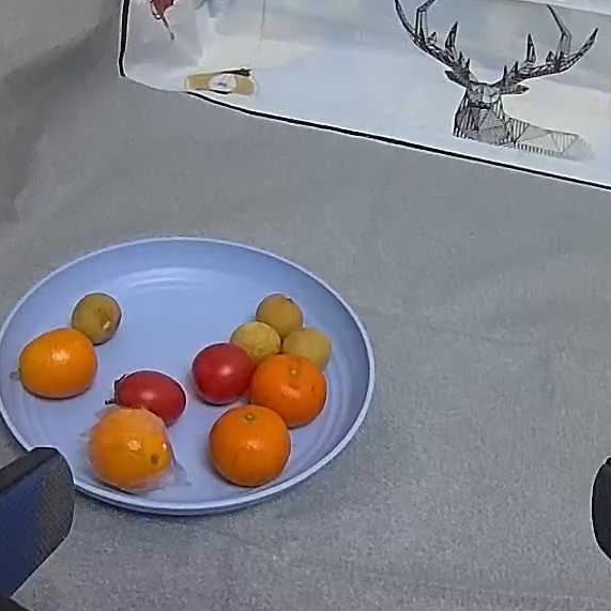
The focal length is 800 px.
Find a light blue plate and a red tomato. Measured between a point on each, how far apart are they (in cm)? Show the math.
Light blue plate: at (183, 293), depth ≈ 45.7 cm
Red tomato: at (148, 391), depth ≈ 37.0 cm
Difference across the image ≈ 4.4 cm
Depth difference = 45.7 - 37.0 = 8.7 cm
Distance = √(difference across the image² + depth difference²) = √(4.4² + 8.7²) = 9.7 cm
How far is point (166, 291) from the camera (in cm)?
45.5
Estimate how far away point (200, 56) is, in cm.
73.0
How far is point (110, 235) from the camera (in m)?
0.506
